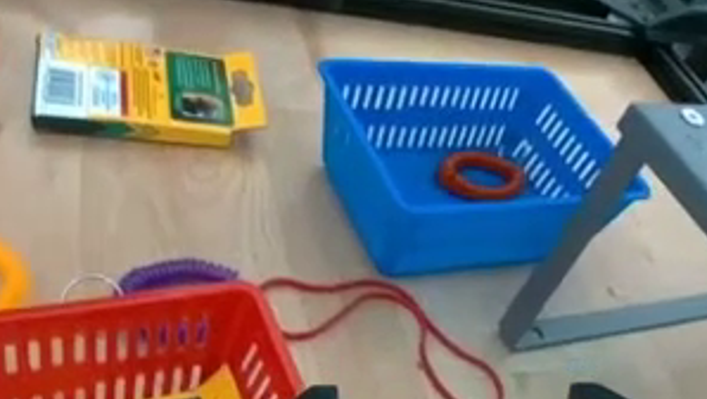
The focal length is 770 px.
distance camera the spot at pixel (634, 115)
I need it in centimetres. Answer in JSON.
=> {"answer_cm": 28.7}
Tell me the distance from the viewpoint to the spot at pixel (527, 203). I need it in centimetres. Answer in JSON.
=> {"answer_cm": 36.3}
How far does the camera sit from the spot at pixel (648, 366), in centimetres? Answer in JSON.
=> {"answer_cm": 38.4}
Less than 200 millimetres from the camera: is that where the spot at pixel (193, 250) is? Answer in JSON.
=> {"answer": false}
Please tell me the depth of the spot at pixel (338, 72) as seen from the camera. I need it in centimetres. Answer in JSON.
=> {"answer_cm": 40.7}
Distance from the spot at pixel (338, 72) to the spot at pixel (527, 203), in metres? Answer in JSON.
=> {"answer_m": 0.121}
